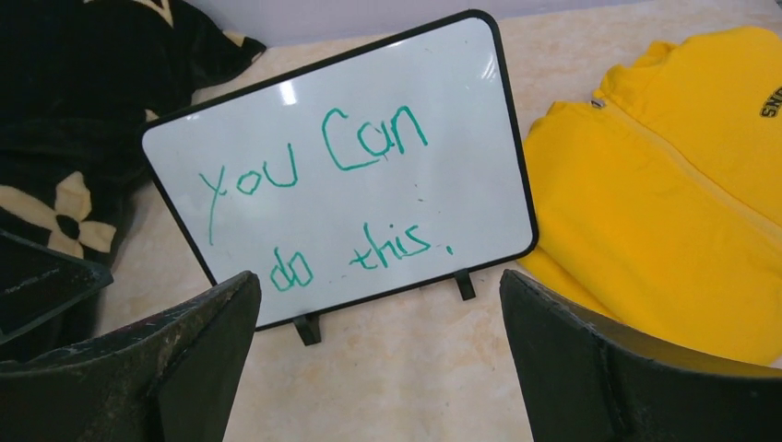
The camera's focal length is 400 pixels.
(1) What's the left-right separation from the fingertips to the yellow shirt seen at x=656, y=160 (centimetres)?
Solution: Probably 25.8 centimetres right.
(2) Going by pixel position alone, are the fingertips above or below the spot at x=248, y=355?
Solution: In the photo, the fingertips are above the spot at x=248, y=355.
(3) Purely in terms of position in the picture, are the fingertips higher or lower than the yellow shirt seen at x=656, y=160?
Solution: In the picture, the fingertips appear lower than the yellow shirt seen at x=656, y=160.
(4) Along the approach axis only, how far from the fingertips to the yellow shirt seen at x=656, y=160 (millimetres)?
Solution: 210 millimetres forward.
